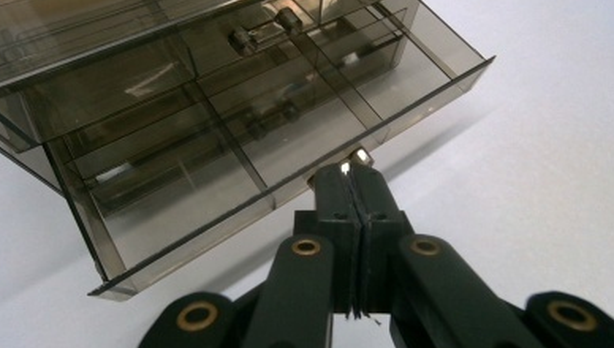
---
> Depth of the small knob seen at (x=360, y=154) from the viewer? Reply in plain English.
The camera is 16.9 cm from the small knob seen at (x=360, y=154).
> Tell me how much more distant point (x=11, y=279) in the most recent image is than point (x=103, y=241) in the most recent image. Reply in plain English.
3.1 cm behind.
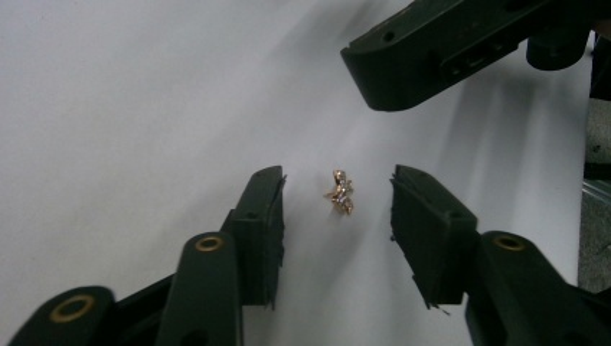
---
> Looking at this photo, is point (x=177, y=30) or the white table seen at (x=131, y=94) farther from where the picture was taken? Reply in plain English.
The more distant is point (x=177, y=30).
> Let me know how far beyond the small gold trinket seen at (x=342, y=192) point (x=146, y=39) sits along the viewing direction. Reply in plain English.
Looks like 2.6 cm.
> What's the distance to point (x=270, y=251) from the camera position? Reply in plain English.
About 7.6 cm from the camera.
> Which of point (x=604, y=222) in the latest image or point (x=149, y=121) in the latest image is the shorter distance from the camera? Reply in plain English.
That's point (x=149, y=121) in the latest image.
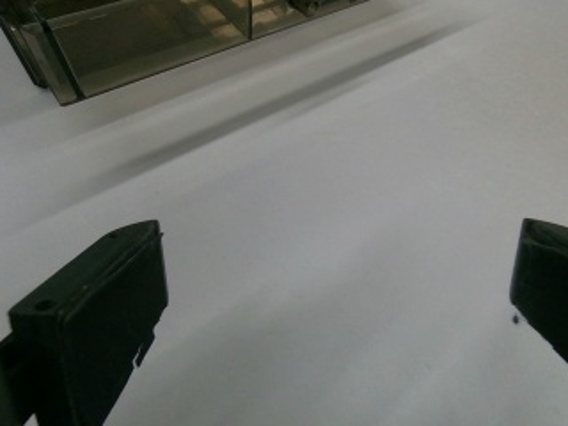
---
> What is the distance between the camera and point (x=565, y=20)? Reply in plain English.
25.9 cm, roughly.
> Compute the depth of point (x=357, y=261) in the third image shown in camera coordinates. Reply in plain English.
Roughly 14.3 cm.
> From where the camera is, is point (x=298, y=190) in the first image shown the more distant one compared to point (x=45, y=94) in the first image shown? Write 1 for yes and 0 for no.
1
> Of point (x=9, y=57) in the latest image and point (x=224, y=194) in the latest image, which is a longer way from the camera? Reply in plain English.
Point (x=9, y=57) in the latest image is more distant.
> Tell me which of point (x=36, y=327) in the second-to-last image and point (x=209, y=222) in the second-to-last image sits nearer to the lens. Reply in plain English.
Point (x=36, y=327) in the second-to-last image, I think.
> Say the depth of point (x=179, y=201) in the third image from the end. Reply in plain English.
It's about 20.8 cm away.
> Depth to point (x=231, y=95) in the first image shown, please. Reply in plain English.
Around 19.5 cm.
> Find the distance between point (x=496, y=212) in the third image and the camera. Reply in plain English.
About 16.0 cm.
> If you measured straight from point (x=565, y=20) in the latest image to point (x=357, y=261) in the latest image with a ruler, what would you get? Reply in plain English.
It comes to 25.5 cm.
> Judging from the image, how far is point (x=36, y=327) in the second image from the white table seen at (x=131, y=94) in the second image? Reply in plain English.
10.9 cm or so.
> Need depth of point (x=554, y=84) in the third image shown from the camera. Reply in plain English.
It's 21.6 cm away.
